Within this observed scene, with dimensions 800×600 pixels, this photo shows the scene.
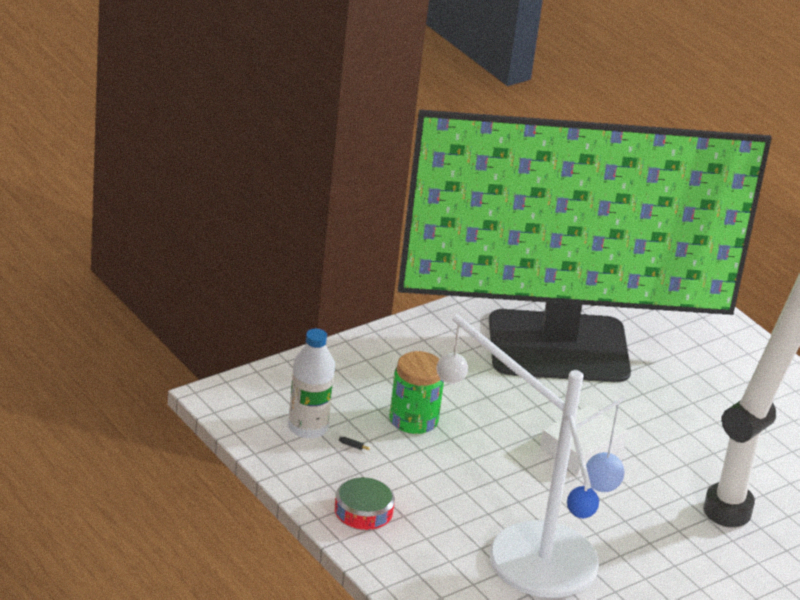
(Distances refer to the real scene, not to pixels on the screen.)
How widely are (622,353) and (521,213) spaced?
0.308 meters

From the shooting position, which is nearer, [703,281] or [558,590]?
[558,590]

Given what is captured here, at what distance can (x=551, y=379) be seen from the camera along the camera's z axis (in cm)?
385.4

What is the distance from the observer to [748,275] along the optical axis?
226.33 inches

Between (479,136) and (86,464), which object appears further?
(86,464)

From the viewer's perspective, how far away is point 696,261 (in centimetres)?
382.9

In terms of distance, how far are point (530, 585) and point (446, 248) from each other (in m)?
0.615

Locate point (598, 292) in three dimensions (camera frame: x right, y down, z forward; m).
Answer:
(0.311, -0.012, 3.859)

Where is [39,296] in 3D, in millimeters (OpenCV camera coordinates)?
(-791, -8, 5407)

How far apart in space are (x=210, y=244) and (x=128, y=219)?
1.125ft

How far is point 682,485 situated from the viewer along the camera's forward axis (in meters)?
3.670

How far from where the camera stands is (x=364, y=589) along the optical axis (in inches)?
134.39

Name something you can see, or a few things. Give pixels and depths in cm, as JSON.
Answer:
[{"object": "monitor", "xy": [578, 228], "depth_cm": 378.9}]

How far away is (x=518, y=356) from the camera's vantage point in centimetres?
387.8

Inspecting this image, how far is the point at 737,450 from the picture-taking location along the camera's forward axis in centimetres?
353.5

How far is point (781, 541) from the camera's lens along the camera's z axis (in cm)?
358.6

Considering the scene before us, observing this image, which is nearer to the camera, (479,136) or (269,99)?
(479,136)

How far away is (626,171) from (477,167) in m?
0.226
